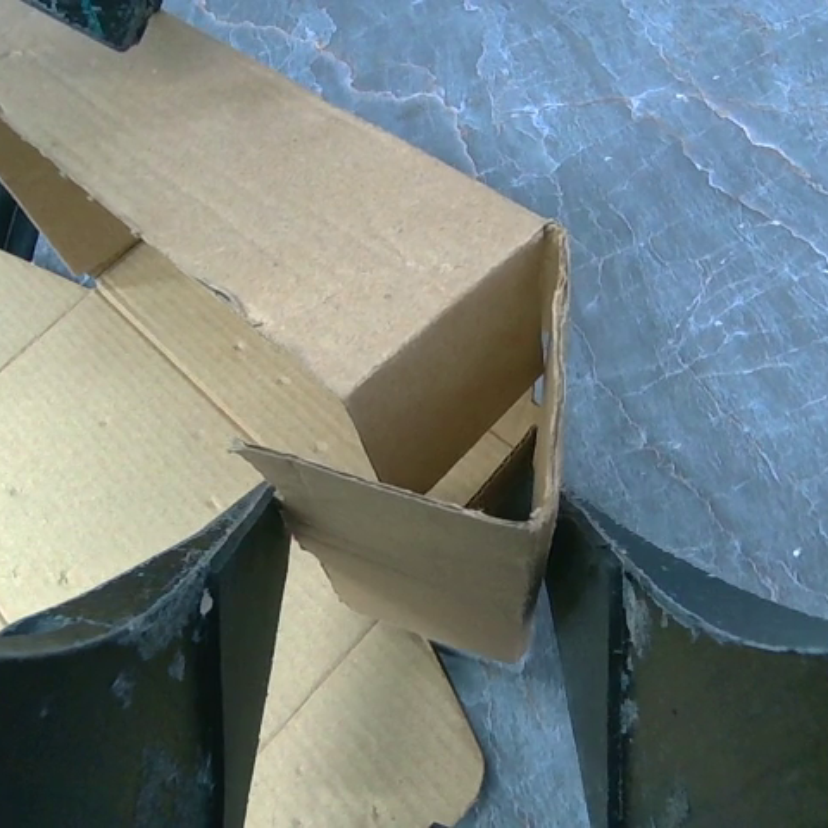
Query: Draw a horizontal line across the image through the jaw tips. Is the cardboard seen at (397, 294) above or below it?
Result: Above.
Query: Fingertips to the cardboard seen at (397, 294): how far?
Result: Roughly 5.4 cm.
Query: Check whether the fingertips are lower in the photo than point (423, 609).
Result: No.
